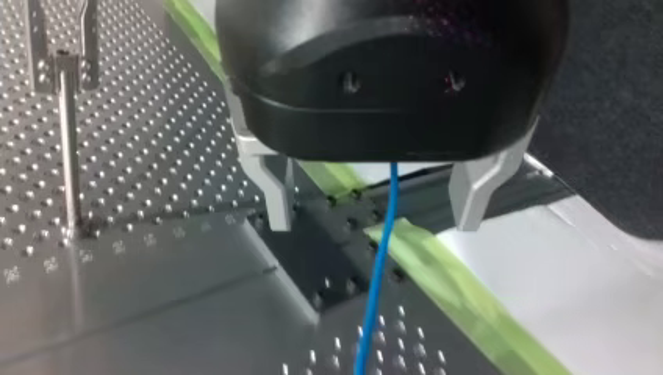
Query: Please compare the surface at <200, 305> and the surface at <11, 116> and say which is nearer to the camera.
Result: surface at <200, 305>
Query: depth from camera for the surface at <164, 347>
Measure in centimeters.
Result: 26.9
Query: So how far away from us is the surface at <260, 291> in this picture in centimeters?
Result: 31.8
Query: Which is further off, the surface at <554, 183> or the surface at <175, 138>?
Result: surface at <554, 183>
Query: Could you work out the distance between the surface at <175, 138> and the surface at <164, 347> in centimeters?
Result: 21.1
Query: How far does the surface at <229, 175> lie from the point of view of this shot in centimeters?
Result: 40.2
